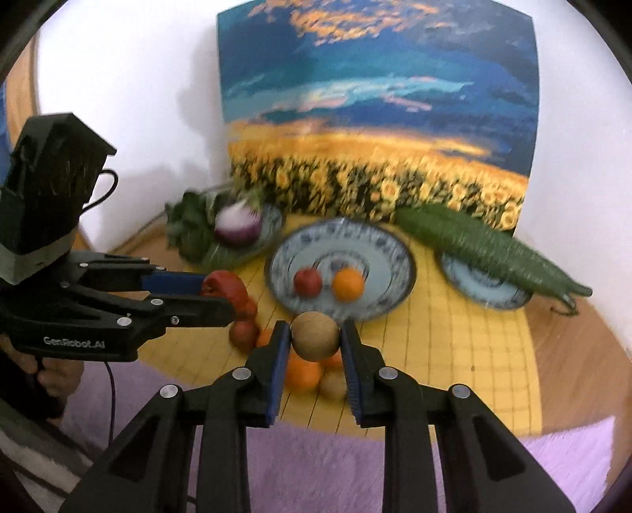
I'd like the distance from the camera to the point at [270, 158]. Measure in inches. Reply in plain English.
From the lens, the point at [270, 158] is about 14.4 in away.
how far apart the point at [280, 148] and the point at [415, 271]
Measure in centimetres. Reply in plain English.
The distance from the point at [280, 148] to the point at [415, 271] is 27.1 cm.
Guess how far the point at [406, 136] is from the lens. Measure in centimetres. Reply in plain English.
Looking through the camera, the point at [406, 136] is about 28.1 cm away.
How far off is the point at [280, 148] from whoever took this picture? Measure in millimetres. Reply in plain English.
The point at [280, 148] is at a depth of 350 mm.
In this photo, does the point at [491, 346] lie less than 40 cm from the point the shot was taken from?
Yes
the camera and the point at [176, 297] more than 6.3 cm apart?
Yes
